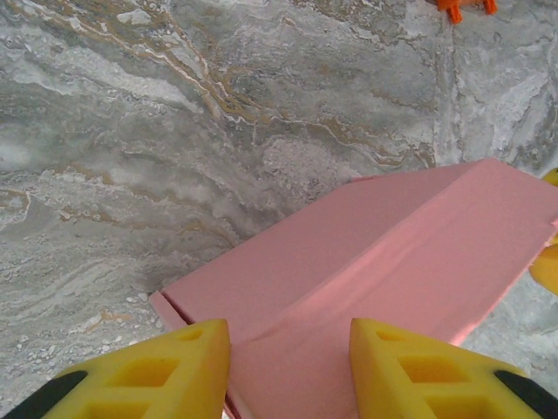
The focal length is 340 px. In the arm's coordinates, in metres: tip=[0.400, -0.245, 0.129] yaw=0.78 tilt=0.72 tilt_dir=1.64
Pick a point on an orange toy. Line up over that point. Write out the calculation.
Orange toy: pixel (452, 13)
Where the gripper would land: (277, 333)
Offset right in the picture ≈ 0.230 m
Offset up in the picture ≈ 0.230 m
Picture right, in the arm's axes = (cos(yaw), sin(yaw)) = (cos(0.78), sin(0.78)) = (0.711, 0.703)
Picture up, in the arm's axes = (-sin(yaw), cos(yaw)) = (-0.703, 0.711)
Move = offset right × picture right + offset up × picture up = 0.230 × (0.711, 0.703) + 0.230 × (-0.703, 0.711) = (0.002, 0.325) m
Goal = tip + move = (0.400, -0.245) + (0.002, 0.325) = (0.402, 0.080) m
Length of the move = √(0.002² + 0.325²) = 0.325 m
Lined up before moving (within 0.02 m)? 0.325 ≥ 0.02, so no
